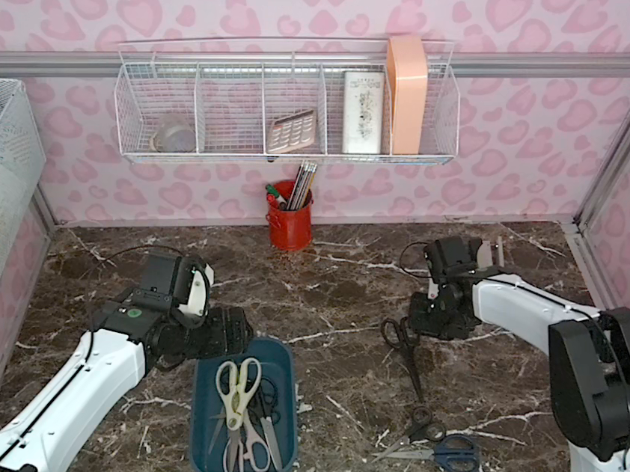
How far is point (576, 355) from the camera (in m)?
0.555
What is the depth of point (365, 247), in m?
1.192
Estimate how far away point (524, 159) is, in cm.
115.6
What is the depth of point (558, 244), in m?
1.197
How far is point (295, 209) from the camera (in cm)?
114.8
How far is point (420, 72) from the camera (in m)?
0.827
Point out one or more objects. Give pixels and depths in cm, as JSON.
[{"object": "pens in cup", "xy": [304, 182], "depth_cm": 113.9}, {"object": "white card pack", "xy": [363, 92], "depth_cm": 93.4}, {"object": "pink box on shelf", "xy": [408, 69], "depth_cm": 82.6}, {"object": "red pen cup", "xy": [288, 230], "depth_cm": 117.4}, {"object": "small pink calculator", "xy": [291, 132], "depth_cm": 96.1}, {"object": "blue handled scissors", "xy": [423, 440], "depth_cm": 91.6}]
